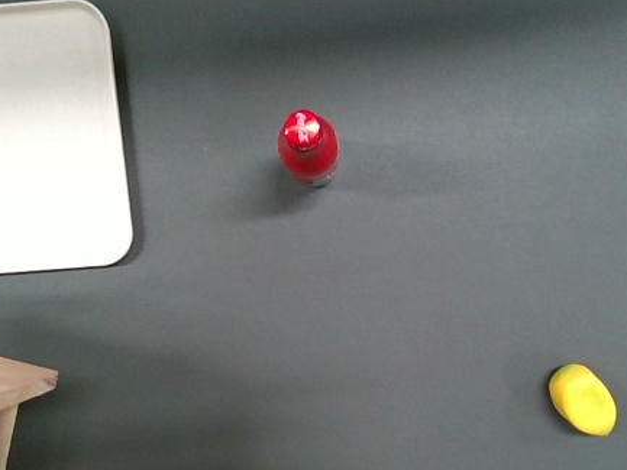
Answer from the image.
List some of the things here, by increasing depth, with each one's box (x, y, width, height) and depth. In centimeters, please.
- red bottle: [278, 110, 61, 77]; 40.3 cm
- yellow lemon: [549, 363, 68, 72]; 57.7 cm

